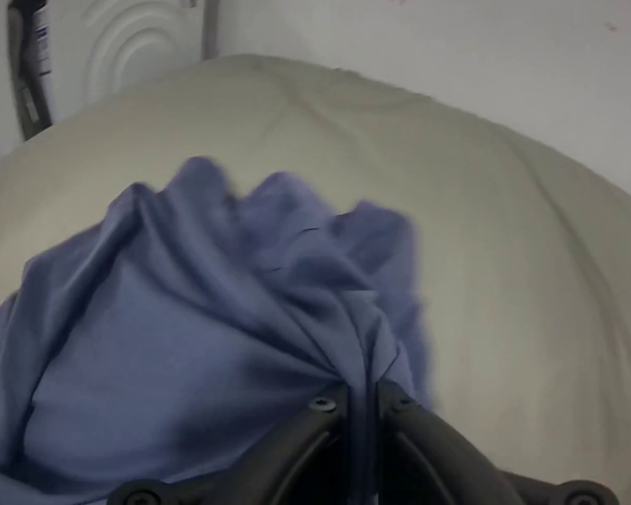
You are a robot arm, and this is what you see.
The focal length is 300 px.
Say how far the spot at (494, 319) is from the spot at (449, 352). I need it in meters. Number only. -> 0.058
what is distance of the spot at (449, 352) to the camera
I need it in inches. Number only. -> 7.0
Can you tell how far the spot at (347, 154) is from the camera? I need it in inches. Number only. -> 14.3
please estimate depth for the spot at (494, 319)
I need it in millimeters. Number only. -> 203
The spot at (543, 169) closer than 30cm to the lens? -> no
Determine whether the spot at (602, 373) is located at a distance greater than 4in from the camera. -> yes
